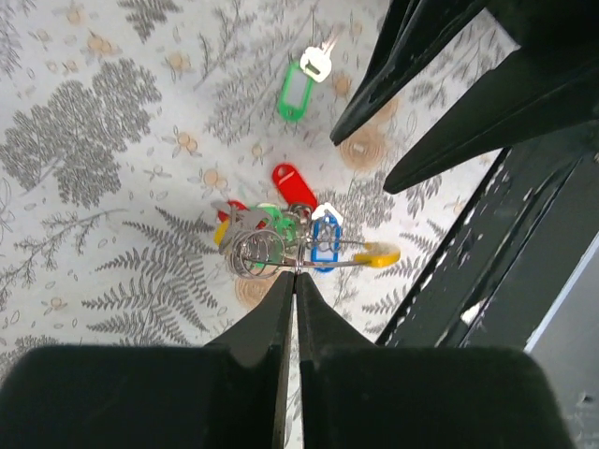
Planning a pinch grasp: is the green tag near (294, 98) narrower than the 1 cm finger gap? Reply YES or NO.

NO.

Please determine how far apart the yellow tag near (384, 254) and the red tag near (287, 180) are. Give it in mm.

Roughly 104 mm.

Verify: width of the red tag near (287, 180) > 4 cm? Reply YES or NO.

NO.

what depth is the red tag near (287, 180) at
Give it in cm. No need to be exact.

Roughly 30 cm.

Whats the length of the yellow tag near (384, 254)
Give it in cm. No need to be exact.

Roughly 3 cm.

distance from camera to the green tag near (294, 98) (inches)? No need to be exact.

Roughly 12 in.

